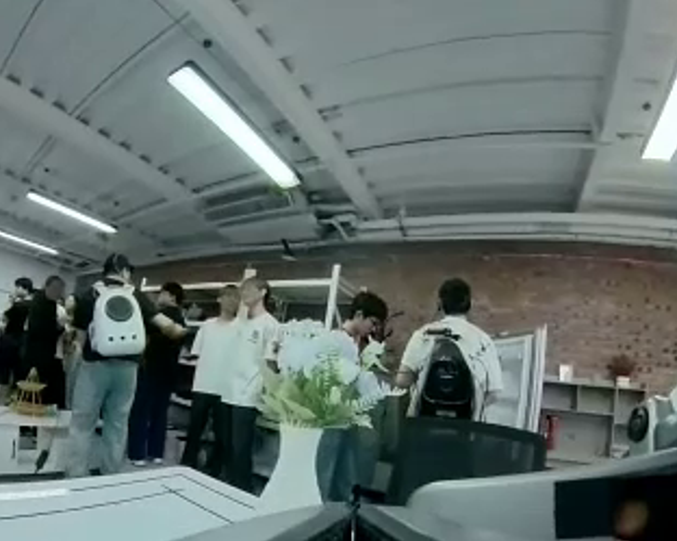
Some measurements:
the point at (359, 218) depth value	3.24 m
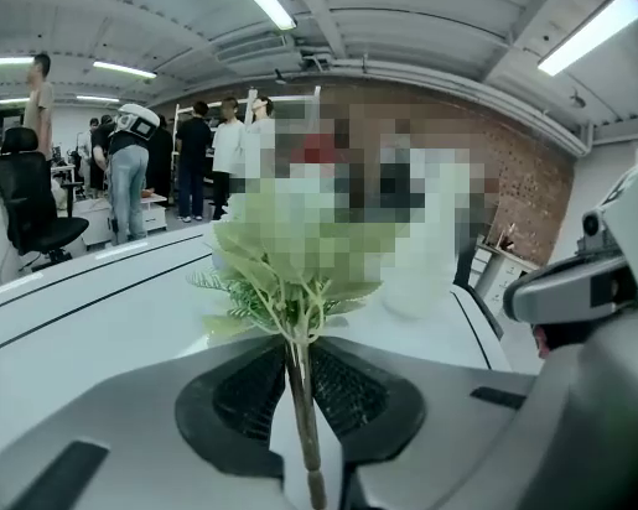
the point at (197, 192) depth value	2.24 m
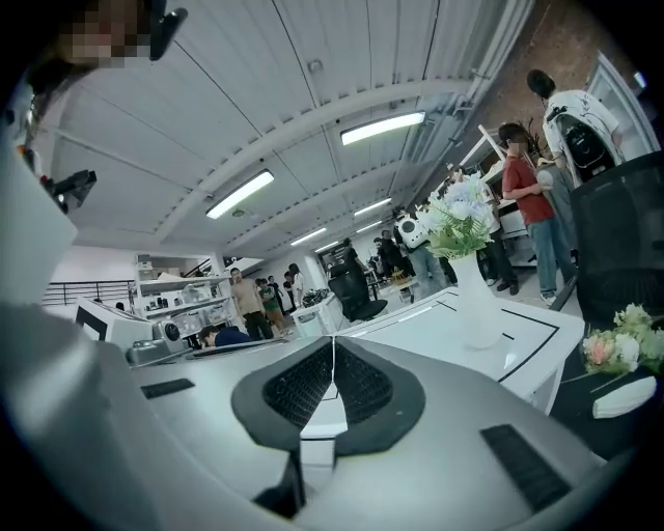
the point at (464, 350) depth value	0.27 m
